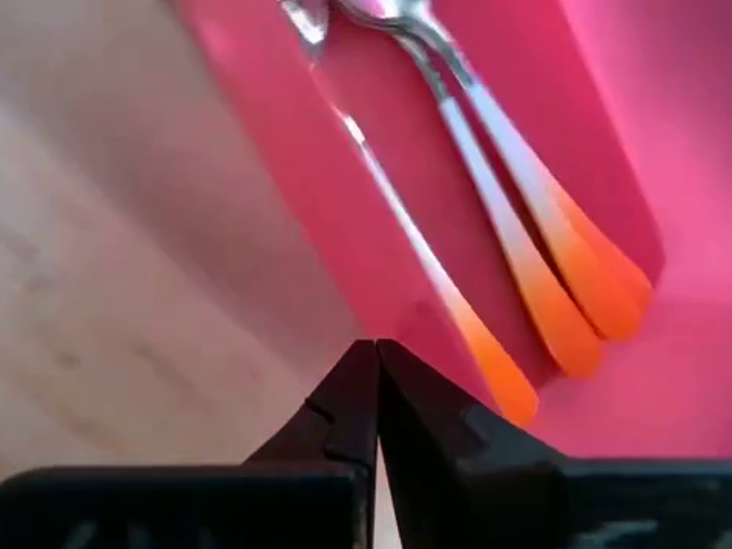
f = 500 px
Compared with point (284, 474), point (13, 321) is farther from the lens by eight centimetres.
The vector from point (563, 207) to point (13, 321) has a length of sixteen centimetres.
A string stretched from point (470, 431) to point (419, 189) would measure nine centimetres.
